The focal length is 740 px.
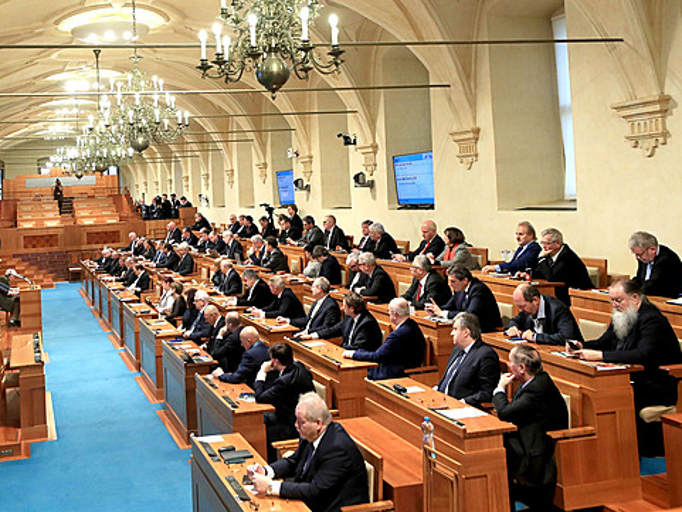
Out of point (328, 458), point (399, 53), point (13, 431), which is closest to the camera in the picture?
point (328, 458)

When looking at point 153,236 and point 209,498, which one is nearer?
point 209,498

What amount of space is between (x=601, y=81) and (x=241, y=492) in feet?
23.1

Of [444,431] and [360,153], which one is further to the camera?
[360,153]

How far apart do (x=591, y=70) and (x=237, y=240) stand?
8613 mm

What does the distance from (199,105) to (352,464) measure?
2085cm

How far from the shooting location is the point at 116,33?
13973 mm

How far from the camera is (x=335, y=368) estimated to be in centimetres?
592

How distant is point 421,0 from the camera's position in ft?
34.8

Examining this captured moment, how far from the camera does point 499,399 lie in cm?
463

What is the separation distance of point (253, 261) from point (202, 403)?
7490 millimetres

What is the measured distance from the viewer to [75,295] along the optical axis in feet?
68.4

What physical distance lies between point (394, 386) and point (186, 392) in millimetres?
2769

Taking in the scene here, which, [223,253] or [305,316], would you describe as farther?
[223,253]

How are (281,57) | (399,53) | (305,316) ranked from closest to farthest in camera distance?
(281,57) < (305,316) < (399,53)

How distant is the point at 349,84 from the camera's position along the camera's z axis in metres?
14.4

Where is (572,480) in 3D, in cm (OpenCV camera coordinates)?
(139, 135, 453)

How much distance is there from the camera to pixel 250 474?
12.9 feet

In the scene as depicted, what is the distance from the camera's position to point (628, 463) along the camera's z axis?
15.4 ft

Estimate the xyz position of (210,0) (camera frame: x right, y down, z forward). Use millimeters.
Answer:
(-2254, -4408, 12790)

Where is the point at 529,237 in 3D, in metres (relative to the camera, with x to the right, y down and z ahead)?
(2.03, -0.20, 8.07)

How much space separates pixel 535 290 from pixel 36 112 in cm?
2531

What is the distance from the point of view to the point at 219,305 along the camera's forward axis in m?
9.88
